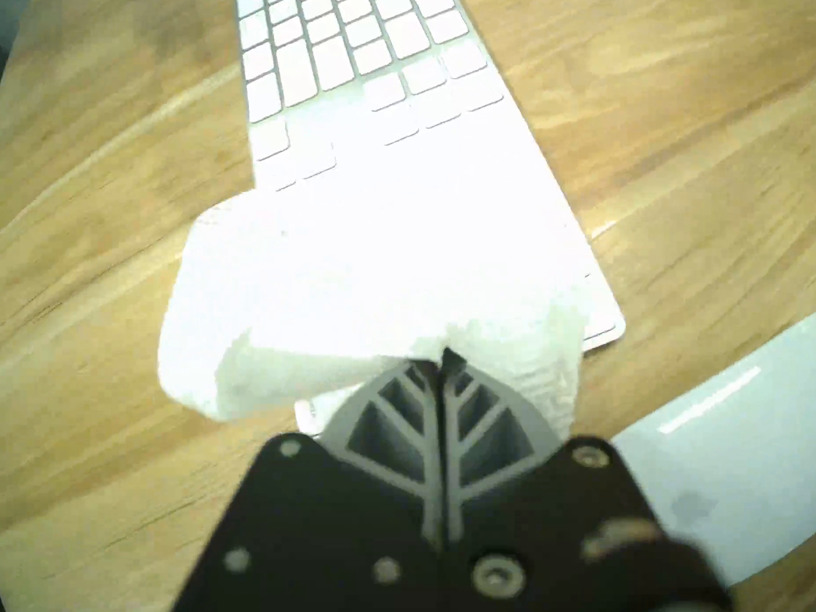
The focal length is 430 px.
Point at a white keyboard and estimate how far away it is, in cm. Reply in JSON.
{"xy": [366, 59], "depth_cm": 19.4}
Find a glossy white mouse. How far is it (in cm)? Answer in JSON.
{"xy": [755, 457], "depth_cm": 10.8}
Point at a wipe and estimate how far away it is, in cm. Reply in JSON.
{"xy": [316, 284], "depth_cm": 14.1}
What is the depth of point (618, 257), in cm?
15.2
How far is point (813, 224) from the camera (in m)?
0.145
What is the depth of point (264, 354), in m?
0.135
